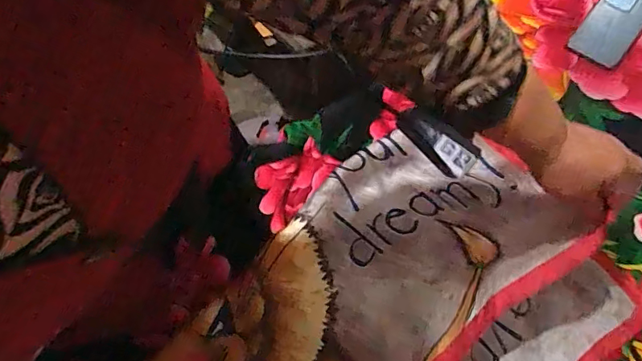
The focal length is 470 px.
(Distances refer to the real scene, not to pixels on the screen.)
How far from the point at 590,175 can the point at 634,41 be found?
0.423 m

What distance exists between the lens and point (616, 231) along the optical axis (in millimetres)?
577

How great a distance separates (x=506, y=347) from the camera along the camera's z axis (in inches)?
21.59

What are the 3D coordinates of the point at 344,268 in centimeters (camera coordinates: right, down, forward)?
(3.0, 10.9, 59.4)

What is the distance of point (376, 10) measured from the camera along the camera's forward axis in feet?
1.003

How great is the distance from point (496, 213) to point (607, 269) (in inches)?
5.60

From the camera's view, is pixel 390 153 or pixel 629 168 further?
pixel 390 153

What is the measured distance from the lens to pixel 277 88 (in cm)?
141.9

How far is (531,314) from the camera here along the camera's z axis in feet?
1.809

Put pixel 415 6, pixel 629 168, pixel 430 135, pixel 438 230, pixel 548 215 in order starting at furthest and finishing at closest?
pixel 438 230 > pixel 548 215 > pixel 629 168 > pixel 430 135 > pixel 415 6

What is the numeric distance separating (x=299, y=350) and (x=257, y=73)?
101.7cm

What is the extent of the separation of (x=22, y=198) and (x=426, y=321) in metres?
0.456

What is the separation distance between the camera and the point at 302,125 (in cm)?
67.1

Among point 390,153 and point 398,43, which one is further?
point 390,153

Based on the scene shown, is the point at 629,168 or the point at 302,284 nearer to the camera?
the point at 629,168

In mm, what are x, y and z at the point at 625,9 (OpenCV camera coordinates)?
(470, -265, 711)

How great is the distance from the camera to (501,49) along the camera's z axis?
0.342m

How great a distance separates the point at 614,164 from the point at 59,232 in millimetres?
430

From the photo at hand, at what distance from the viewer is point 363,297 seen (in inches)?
22.74

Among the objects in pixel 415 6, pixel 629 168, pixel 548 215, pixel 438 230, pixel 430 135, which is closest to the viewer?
pixel 415 6

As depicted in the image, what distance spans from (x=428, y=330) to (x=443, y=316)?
0.080ft

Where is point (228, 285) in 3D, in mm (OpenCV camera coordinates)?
(-113, 128, 591)

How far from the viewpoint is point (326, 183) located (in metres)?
0.615
